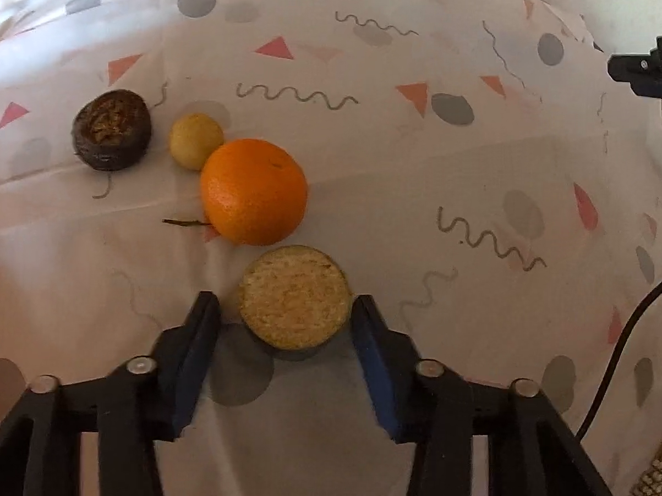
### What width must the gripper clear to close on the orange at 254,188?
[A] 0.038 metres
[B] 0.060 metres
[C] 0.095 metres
A

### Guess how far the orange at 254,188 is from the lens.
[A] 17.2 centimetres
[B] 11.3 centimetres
B

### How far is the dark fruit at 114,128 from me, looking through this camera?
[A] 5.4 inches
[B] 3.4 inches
A

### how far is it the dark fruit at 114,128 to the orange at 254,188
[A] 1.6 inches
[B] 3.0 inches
B

